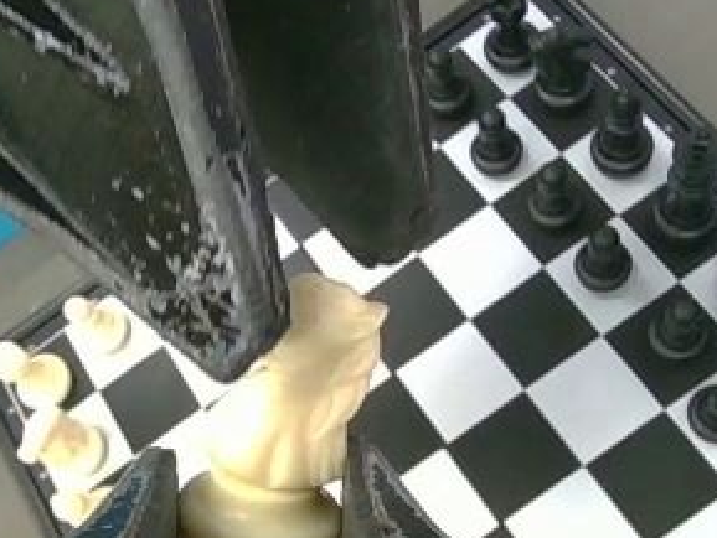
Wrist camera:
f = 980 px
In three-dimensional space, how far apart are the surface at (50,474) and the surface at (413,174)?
approx. 30.7 centimeters
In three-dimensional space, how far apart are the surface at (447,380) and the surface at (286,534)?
approx. 25.3 centimeters
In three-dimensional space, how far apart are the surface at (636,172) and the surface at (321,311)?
approx. 29.2 centimeters
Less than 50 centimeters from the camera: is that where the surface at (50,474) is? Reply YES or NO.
YES
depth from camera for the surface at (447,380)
approx. 37.7 centimeters
